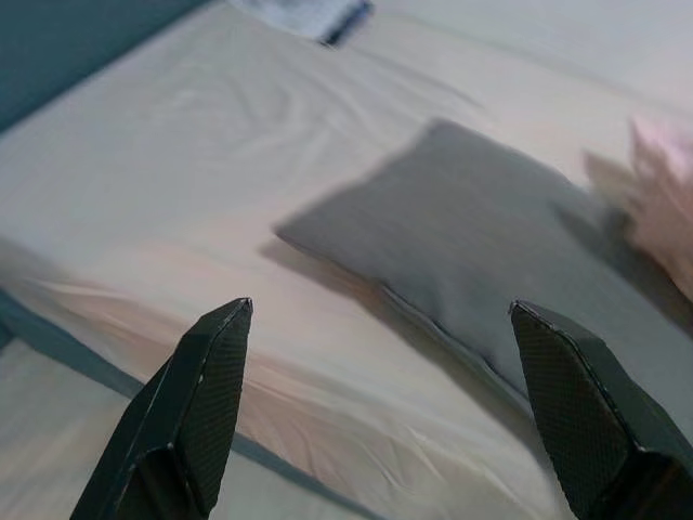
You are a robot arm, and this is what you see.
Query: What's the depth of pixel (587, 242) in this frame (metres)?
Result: Roughly 0.362 m
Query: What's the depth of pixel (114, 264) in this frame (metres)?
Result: Roughly 0.482 m
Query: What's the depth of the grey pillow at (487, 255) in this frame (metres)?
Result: Roughly 0.355 m
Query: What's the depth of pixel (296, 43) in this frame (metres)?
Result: Roughly 0.836 m
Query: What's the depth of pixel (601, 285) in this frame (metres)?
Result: Roughly 0.341 m
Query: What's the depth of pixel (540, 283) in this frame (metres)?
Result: Roughly 0.341 m
